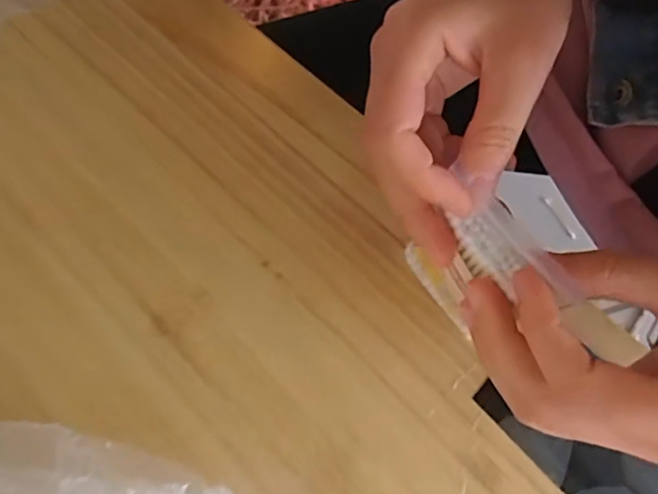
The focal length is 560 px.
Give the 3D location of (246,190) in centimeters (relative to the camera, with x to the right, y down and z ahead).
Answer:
(-4.4, -3.0, 29.7)

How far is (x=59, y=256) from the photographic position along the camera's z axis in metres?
0.286

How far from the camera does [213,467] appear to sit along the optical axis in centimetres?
26.1

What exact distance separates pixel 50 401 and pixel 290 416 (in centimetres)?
11.6

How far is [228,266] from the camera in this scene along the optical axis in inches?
11.25

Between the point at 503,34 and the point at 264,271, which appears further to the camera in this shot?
the point at 264,271

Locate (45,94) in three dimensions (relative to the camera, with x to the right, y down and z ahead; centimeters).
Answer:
(-15.9, -8.5, 30.9)

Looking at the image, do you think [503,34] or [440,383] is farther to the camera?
[440,383]

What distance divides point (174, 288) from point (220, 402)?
0.198 ft

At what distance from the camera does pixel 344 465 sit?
0.869 feet

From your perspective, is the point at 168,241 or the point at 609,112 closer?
the point at 168,241

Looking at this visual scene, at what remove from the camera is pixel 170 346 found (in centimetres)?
27.4

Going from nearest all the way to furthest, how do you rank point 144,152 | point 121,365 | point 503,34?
point 503,34, point 121,365, point 144,152

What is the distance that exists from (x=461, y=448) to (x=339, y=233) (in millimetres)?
120

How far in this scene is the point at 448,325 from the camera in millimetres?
285

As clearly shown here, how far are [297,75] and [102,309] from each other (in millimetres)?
164

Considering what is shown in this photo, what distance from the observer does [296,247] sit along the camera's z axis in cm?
29.1

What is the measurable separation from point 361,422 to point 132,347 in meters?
0.117

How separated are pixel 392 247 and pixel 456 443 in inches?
3.95

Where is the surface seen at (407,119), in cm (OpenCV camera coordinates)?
(2.8, -4.6, 20.1)

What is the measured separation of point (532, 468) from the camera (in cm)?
26.9

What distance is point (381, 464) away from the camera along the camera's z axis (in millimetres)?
265

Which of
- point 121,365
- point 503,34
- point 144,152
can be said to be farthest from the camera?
point 144,152
